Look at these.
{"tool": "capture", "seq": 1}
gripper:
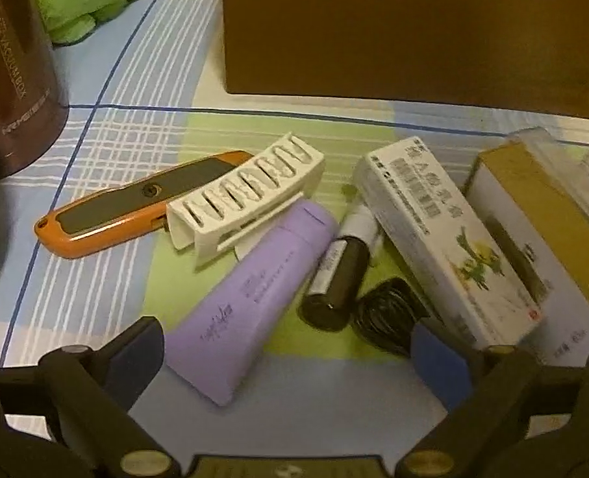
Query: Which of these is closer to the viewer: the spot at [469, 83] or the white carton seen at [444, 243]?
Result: The white carton seen at [444, 243] is closer.
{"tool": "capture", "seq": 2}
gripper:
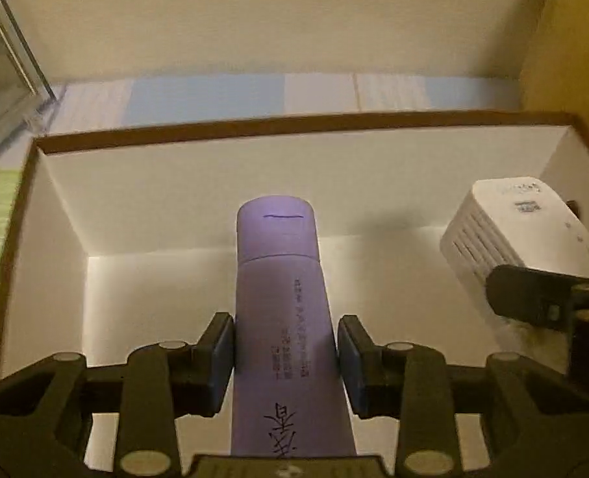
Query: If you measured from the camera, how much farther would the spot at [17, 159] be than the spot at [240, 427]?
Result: Just about 25.0 cm.
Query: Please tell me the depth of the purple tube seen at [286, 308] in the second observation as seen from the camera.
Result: I'd say 14.1 cm.
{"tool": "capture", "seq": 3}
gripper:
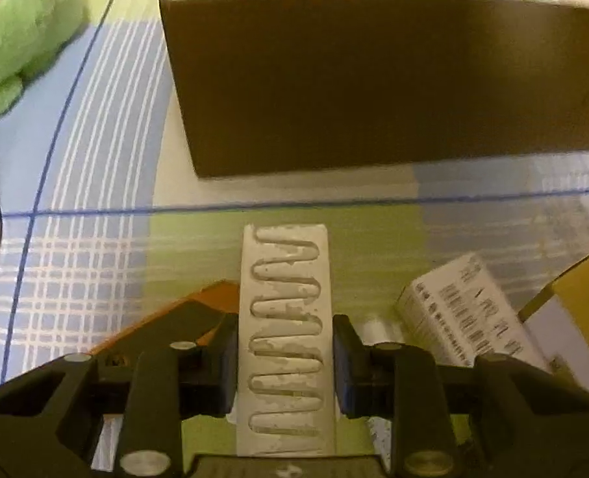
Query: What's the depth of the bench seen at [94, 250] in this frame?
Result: Close to 24.3 cm.
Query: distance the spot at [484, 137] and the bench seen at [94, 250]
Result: I get 22.6 cm.
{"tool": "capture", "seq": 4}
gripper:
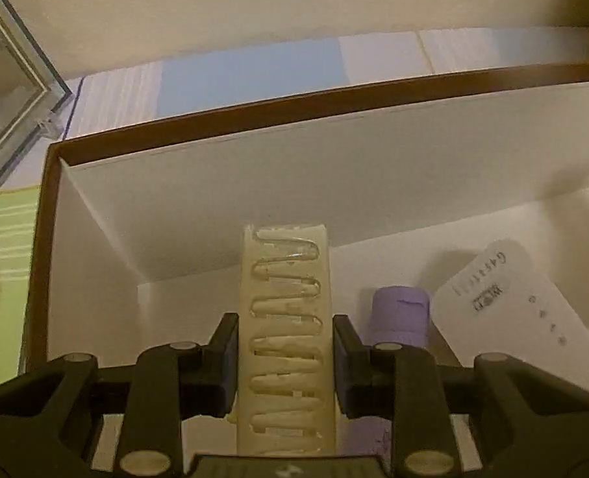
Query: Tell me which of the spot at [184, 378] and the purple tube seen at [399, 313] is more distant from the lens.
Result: The purple tube seen at [399, 313] is more distant.
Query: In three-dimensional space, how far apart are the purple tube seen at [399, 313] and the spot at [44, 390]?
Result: Somewhere around 17.4 cm.
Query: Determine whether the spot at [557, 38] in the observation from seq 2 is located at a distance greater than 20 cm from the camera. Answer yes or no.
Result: Yes.
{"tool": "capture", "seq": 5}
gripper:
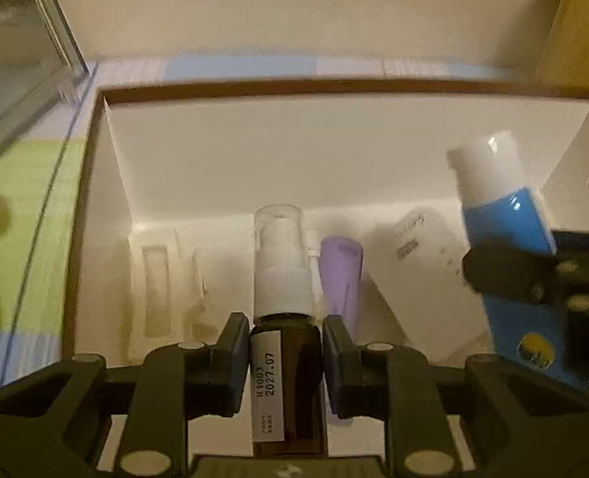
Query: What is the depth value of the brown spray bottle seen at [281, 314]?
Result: Close to 14.4 cm.
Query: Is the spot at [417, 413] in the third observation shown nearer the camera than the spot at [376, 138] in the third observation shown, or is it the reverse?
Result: The nearer one is the spot at [417, 413] in the third observation shown.
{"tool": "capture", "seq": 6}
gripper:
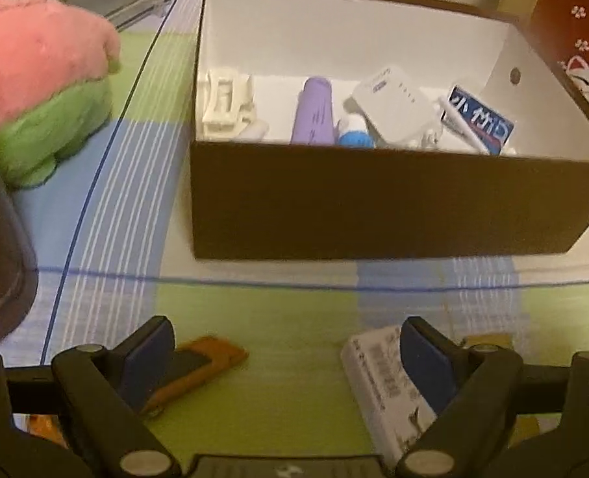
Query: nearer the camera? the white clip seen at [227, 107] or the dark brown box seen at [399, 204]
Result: Closer: the dark brown box
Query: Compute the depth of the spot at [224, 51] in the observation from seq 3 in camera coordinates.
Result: Close to 18.5 cm.
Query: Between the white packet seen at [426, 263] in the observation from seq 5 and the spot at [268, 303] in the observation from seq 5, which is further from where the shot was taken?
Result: I'd go with the white packet seen at [426, 263] in the observation from seq 5.
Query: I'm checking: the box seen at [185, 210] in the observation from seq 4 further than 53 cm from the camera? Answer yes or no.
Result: No.
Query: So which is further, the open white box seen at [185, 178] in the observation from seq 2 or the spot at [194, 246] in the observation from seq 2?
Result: The spot at [194, 246] in the observation from seq 2 sits farther back.
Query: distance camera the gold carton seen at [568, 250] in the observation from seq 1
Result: Around 21.3 cm.
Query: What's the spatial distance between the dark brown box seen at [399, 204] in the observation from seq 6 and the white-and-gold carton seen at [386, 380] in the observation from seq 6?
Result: Around 11.7 cm, point to point.
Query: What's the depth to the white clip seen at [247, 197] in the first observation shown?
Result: The white clip seen at [247, 197] in the first observation shown sits about 23.8 cm away.
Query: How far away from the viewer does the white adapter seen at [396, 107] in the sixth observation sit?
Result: Roughly 43.7 cm from the viewpoint.
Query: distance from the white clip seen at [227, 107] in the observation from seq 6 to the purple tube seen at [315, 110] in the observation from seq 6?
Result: Roughly 8.3 cm in a straight line.
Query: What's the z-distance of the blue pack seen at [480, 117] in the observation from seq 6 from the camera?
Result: Somewhere near 45.6 cm.
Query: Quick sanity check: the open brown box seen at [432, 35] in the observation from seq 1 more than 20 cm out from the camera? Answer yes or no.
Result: Yes.
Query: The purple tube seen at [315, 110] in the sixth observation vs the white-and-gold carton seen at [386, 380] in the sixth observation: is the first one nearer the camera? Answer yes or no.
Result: No.
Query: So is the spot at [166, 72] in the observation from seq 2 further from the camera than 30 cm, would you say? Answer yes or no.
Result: Yes.
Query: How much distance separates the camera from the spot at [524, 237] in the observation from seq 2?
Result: Approximately 17.3 cm.
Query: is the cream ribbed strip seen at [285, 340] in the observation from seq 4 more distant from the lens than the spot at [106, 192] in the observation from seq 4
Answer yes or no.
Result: No.
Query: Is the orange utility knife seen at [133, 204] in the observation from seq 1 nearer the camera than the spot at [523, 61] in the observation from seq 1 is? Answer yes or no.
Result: Yes.
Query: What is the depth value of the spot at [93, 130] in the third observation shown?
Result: Around 28.1 cm.
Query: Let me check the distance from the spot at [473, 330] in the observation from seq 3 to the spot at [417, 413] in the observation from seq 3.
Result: My estimate is 14.0 cm.
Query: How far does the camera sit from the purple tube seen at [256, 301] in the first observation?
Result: I'd say 23.3 cm.
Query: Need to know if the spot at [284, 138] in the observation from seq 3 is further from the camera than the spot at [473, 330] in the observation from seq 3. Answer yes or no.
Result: Yes.
